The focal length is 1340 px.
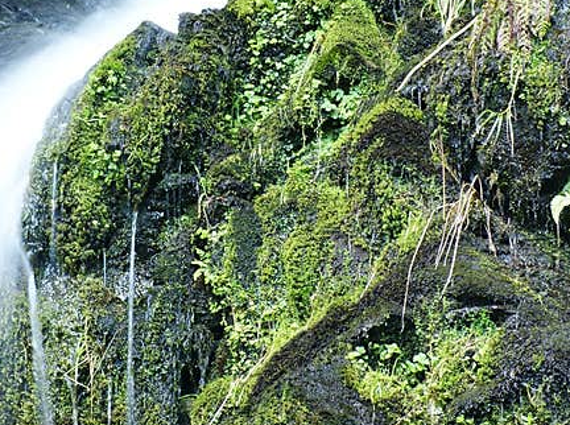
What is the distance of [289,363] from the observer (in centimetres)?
710

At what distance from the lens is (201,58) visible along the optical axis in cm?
891

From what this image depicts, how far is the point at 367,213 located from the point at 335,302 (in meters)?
0.66

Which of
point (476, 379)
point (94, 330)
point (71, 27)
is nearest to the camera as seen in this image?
point (476, 379)

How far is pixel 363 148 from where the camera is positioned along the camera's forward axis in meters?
7.88

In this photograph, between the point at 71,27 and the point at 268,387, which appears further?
the point at 71,27

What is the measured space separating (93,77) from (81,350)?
7.32 ft

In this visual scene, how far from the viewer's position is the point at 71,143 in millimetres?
8706

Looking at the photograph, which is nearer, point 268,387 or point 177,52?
point 268,387

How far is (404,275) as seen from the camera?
23.5 feet

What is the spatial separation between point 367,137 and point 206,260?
48.7 inches

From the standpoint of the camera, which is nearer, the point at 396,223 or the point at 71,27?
the point at 396,223

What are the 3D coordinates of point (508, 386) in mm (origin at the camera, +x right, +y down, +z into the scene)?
(1100, 855, 6655)

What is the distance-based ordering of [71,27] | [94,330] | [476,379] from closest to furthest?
1. [476,379]
2. [94,330]
3. [71,27]

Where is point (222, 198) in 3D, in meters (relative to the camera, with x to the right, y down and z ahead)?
(-0.39, -0.09, 8.34)

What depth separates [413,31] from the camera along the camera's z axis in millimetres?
8628

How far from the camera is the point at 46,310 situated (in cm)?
818

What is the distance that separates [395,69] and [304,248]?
1405mm

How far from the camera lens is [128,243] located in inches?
331

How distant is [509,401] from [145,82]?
3.51 metres

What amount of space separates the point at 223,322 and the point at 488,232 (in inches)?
66.6

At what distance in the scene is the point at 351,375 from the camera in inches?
271

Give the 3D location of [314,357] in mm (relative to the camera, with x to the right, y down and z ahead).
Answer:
(156, 761, 7068)
